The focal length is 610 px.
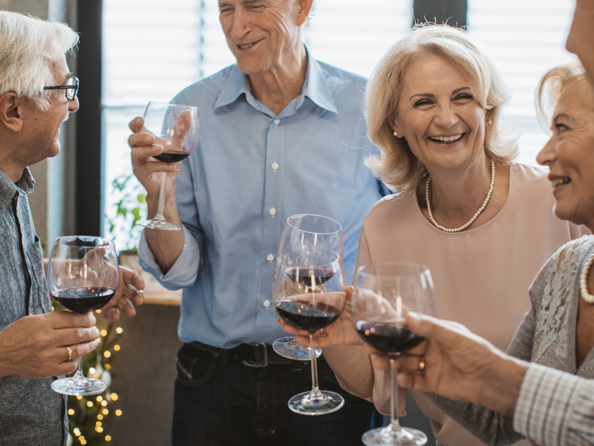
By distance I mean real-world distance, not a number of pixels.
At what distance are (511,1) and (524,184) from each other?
171cm

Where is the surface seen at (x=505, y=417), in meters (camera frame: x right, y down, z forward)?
(0.36, 0.33, 1.10)

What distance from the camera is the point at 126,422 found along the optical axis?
10.5ft

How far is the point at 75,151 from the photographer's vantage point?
3175mm

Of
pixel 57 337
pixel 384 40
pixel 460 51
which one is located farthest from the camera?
pixel 384 40

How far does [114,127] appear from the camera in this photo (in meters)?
3.20

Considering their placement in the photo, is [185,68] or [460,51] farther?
[185,68]

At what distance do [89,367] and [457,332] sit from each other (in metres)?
2.21

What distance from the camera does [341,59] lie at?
122 inches

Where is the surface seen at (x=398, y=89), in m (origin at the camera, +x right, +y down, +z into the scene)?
(0.27, -0.36, 1.68)

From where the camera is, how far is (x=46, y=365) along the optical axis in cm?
115

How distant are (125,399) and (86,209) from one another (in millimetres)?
1020

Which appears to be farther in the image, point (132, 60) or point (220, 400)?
point (132, 60)

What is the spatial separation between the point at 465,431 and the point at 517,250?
18.5 inches

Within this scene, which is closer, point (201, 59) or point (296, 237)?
point (296, 237)

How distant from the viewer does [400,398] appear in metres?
1.22

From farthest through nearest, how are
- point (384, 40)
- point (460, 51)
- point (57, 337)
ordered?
point (384, 40)
point (460, 51)
point (57, 337)

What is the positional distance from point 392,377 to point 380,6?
7.97 ft

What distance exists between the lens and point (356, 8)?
306 cm

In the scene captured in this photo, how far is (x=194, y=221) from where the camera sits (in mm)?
1961

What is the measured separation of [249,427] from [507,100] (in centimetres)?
118

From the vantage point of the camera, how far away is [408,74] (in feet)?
5.41

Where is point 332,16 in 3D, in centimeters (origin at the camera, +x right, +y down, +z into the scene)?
(18, -103, 306)
